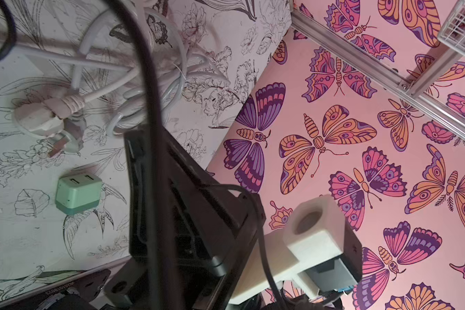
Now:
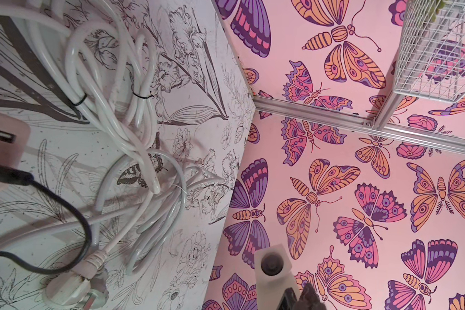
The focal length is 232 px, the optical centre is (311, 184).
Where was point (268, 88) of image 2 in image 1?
[311, 4]
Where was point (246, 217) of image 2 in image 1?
[249, 137]
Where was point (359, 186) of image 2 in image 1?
[369, 148]
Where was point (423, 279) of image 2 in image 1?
[395, 258]
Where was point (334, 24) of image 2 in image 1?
out of view
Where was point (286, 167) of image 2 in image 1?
[304, 102]
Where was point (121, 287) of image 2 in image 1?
[103, 147]
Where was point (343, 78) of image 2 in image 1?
[396, 20]
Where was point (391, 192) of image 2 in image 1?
[399, 166]
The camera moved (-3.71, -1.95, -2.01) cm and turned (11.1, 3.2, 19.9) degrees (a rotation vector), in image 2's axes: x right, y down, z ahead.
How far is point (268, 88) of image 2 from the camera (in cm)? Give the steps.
In image 1: (311, 4)
Lens distortion: small, but non-square pixels can throw off triangulation
Depth by eye ~ 70.4 cm
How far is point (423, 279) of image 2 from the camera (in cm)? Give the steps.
In image 1: (395, 258)
Lens distortion: small, but non-square pixels can throw off triangulation
Depth by eye ~ 67.8 cm
